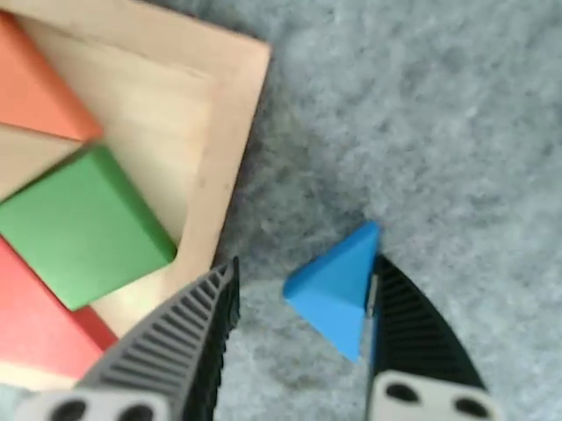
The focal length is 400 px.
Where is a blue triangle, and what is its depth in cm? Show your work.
Location: (334, 285)
Edges: (288, 279), (367, 291)
Size in the image = √((367 − 288)² + (291 − 279)²) = 80 px
Real size ≈ 2.3 cm
Distance = focal length × real size / size in the image = 400 × 2.3 / 80 = 11.5 cm
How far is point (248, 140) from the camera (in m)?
0.101
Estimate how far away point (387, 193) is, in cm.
10.8
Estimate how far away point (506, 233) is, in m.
0.114
